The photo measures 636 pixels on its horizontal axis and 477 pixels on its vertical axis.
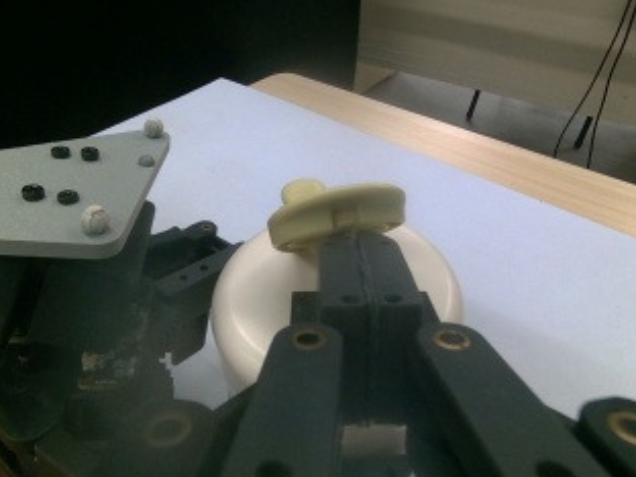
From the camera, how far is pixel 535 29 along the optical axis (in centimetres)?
122.1

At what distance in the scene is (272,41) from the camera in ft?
3.352

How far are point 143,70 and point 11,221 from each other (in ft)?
2.724

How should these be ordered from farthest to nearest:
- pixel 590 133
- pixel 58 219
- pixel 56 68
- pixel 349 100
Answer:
pixel 590 133
pixel 56 68
pixel 349 100
pixel 58 219

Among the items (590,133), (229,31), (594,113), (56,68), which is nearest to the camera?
(56,68)

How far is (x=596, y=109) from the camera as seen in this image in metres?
1.237

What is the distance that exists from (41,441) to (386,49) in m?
1.618

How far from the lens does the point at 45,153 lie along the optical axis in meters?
0.111

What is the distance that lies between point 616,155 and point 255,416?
5.892ft

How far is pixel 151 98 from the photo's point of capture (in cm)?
84.9

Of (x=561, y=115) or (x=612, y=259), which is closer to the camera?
(x=612, y=259)

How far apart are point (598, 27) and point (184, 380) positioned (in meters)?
1.341

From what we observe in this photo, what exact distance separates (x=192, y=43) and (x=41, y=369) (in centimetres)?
87.4

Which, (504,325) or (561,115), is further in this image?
(561,115)

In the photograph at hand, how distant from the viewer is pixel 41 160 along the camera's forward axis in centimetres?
10.8

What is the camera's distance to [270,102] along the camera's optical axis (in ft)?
1.598

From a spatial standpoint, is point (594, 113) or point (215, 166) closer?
point (215, 166)

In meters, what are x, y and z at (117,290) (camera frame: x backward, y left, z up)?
(-0.105, 0.048, -0.012)

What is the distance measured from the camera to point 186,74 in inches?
34.75

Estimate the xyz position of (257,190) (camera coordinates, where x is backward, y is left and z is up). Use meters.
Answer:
(-0.368, 0.050, 0.040)

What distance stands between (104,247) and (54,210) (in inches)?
0.61

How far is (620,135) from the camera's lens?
5.281ft

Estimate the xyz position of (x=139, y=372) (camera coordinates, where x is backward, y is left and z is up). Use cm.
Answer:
(-12.6, 5.1, -3.8)
